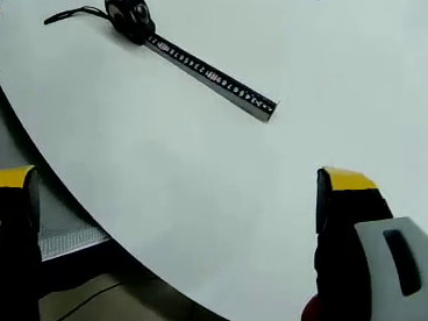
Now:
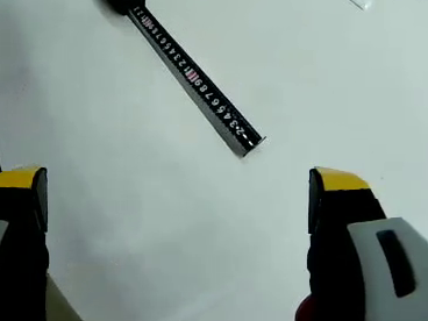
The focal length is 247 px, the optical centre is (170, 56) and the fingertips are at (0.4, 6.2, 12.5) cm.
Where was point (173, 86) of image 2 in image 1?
[200, 88]
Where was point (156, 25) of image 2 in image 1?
[172, 46]
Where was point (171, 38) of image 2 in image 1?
[188, 54]
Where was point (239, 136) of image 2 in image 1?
[260, 107]
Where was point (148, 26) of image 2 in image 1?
[165, 49]
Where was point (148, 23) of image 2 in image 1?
[164, 47]
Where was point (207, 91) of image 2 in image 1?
[227, 83]
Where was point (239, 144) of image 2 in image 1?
[262, 112]
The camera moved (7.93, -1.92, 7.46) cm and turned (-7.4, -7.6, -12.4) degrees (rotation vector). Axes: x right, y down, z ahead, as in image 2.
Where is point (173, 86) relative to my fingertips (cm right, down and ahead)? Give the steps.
Match in image 1: (200, 88)
Lens distortion: small
Corrected for the turn = (200, 88) rotated by (7.4, 7.6, 12.4) degrees = (229, 66)
Disparity in x = 229 - 173 = 56 px
Pixels from centre = 229 - 170 = 59 px
Depth = (focal length · move right - pixels from centre · move ahead) / disparity = (247 · 7.93 - 59 · 7.46) / 56 = (1958.71 - 440.14) / 56 = 1518.57 / 56 = 27.1 cm
Right of the camera = (x - centre x) · depth / focal length = (173 - 170) · 27.1 / 247 = 0.3 cm
Down from the camera = (y - centre y) · depth / focal length = (86 - 56) · 27.1 / 247 = 3.3 cm
Offset = (right, down, depth) - fingertips = (0.3, 3.3, 27.1) - (0.4, 6.2, 12.5) = (-0.1, -2.9, 14.6) cm
Between the fingers? no
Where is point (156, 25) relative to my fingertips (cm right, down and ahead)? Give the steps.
Match in image 1: (172, 46)
Lens distortion: small
Corrected for the turn = (172, 46) rotated by (7.4, 7.6, 12.4) degrees = (211, 18)
Disparity in x = 211 - 156 = 55 px
Pixels from centre = 211 - 170 = 41 px
Depth = (focal length · move right - pixels from centre · move ahead) / disparity = (247 · 7.93 - 41 · 7.46) / 55 = (1958.71 - 305.86) / 55 = 1652.85 / 55 = 30.1 cm
Right of the camera = (x - centre x) · depth / focal length = (156 - 170) · 30.1 / 247 = -1.7 cm
Down from the camera = (y - centre y) · depth / focal length = (25 - 56) · 30.1 / 247 = -3.8 cm
Offset = (right, down, depth) - fingertips = (-1.7, -3.8, 30.1) - (0.4, 6.2, 12.5) = (-2.1, -10.0, 17.6) cm
Between the fingers? no
